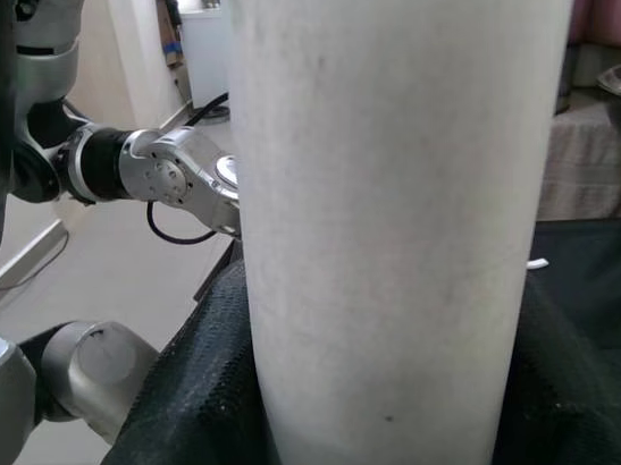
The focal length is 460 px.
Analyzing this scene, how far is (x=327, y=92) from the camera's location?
0.052 metres

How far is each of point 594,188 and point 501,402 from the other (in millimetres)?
981

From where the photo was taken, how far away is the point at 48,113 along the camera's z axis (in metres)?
0.355

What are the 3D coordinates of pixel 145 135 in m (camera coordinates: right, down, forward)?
(-0.129, -0.076, 0.356)

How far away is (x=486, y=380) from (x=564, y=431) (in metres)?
0.010

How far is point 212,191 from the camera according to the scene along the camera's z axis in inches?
13.18

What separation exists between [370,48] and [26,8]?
31.5 cm

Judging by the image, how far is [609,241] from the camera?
0.398 m

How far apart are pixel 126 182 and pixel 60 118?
0.077 meters

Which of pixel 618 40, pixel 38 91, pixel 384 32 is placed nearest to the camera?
pixel 384 32

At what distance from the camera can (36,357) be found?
1.222 feet

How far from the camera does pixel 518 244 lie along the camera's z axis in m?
0.055

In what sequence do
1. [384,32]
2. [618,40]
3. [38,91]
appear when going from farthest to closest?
[618,40], [38,91], [384,32]

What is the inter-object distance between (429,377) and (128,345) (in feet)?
1.326

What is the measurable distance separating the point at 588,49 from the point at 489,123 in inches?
43.29

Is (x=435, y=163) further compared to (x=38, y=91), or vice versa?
(x=38, y=91)

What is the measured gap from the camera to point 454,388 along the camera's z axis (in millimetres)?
55

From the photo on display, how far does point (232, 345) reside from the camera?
2.44 inches

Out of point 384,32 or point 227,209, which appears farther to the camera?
point 227,209

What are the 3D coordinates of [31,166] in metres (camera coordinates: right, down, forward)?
(-0.219, -0.052, 0.358)

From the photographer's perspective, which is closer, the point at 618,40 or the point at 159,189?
the point at 159,189

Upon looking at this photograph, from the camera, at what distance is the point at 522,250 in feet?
0.182

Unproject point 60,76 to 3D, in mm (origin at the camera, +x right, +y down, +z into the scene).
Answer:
(-188, -118, 341)
